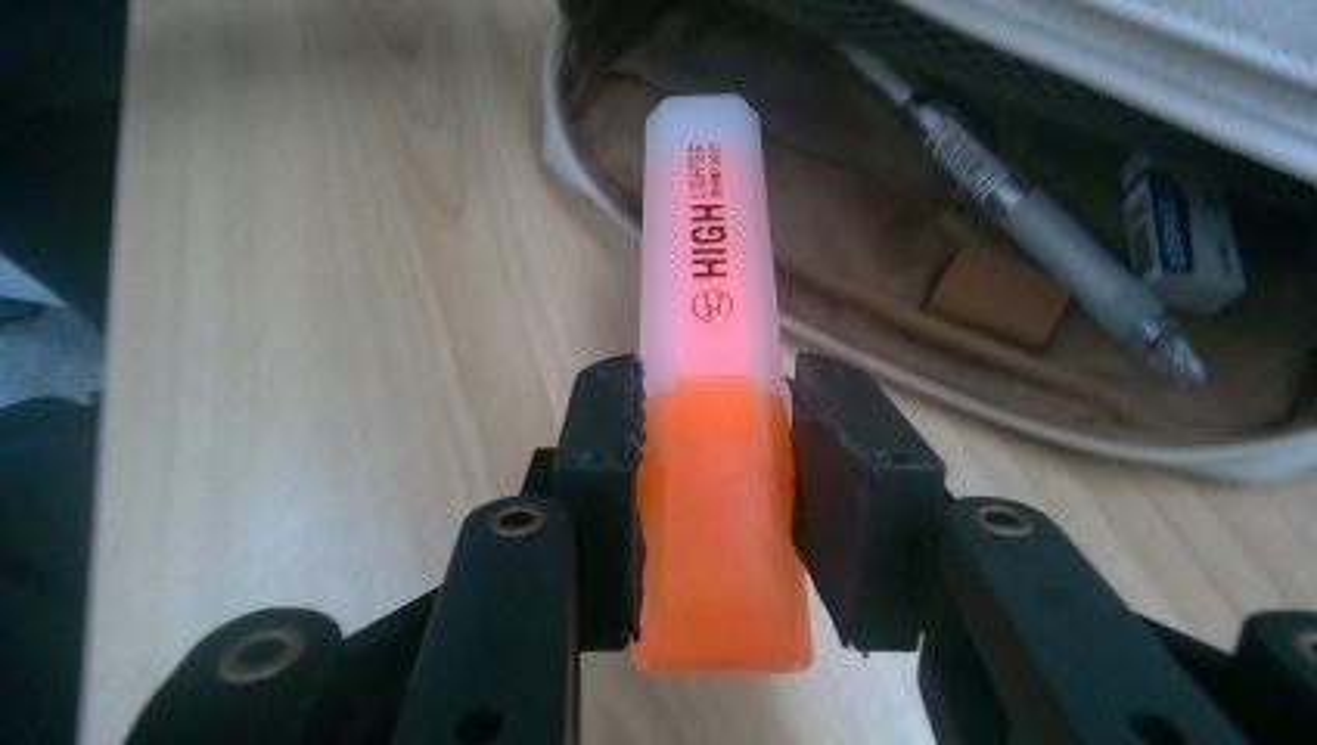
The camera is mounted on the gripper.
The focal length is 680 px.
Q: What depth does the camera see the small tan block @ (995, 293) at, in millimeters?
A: Estimated at 154 millimeters.
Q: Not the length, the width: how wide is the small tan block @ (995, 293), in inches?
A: Just about 1.0 inches.
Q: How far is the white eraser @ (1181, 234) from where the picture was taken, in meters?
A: The camera is 0.154 meters from the white eraser @ (1181, 234).
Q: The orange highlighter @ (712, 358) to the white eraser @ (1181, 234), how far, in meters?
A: 0.133 meters
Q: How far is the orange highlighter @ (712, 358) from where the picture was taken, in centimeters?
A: I'd say 9.1 centimeters.
